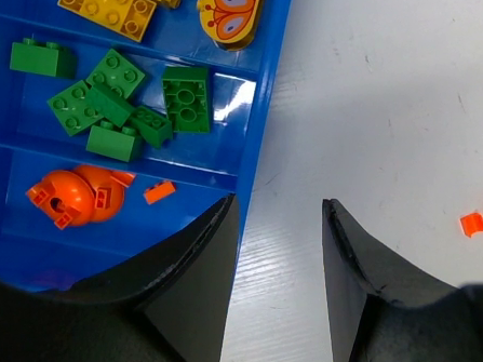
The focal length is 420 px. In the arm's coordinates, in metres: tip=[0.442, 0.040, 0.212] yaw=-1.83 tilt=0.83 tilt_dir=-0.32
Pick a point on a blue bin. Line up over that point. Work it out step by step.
Blue bin: at (0, 1)
Where the gripper would land: (274, 162)
Error right in the image ≈ -0.182 m
Error up in the image ≈ 0.110 m
Image right, in the arm's axes = (cos(yaw), sin(yaw)) = (cos(-1.83), sin(-1.83)) = (-0.256, -0.967)
Image up, in the arm's axes = (-sin(yaw), cos(yaw)) = (0.967, -0.256)
Move = error right · image right + error up · image up = -0.182 · (-0.256, -0.967) + 0.110 · (0.967, -0.256) = (0.153, 0.148) m
Goal = tip + move = (0.442, 0.040) + (0.153, 0.148) = (0.595, 0.188) m
Distance to move = √(0.153² + 0.148²) = 0.213 m
Lined up before moving (within 0.02 m)? 0.213 ≥ 0.02, so no
